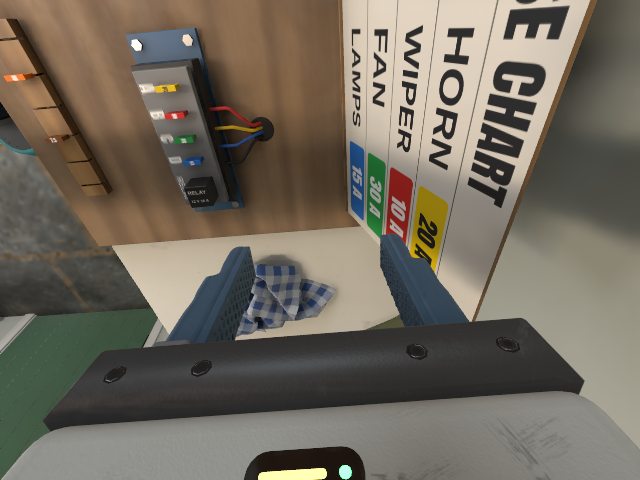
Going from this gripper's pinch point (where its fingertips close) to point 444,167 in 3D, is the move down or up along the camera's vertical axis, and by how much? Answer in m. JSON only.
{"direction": "up", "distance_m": 0.060}

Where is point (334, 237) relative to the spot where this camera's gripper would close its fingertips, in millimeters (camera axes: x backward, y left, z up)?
(-301, -25, 13)

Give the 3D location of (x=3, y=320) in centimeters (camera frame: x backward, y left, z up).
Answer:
(-174.8, 189.1, -48.1)

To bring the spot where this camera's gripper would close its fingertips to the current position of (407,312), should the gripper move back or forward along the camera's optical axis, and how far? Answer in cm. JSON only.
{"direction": "back", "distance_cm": 5.2}

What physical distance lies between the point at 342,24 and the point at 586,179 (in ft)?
0.944

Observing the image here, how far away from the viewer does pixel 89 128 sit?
0.337m

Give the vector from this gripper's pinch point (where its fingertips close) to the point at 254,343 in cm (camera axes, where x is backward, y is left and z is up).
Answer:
(8.9, 1.5, -1.7)

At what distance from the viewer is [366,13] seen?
24.0 centimetres

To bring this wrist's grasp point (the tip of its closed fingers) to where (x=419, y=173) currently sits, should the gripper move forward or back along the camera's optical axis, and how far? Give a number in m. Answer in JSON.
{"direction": "forward", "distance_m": 0.071}

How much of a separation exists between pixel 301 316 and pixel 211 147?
1.065ft

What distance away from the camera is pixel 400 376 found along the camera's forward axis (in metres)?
0.062

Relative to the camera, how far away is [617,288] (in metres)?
0.273

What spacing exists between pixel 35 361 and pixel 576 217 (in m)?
2.206

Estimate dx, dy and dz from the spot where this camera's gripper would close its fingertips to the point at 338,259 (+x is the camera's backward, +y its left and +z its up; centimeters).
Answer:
(-32.9, -3.3, -2.4)

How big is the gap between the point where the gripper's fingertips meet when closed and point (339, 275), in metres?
0.358

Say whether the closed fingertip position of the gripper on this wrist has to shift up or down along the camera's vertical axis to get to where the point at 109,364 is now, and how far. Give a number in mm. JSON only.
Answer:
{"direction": "down", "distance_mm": 22}

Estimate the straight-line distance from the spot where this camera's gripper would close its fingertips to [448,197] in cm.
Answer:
11.3

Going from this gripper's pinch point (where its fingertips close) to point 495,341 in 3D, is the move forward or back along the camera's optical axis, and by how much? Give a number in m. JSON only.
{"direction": "back", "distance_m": 0.095}

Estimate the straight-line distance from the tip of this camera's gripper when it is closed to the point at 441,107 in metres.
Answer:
0.130

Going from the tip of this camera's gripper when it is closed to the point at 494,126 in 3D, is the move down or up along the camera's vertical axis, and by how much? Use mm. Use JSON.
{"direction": "up", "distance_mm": 71}
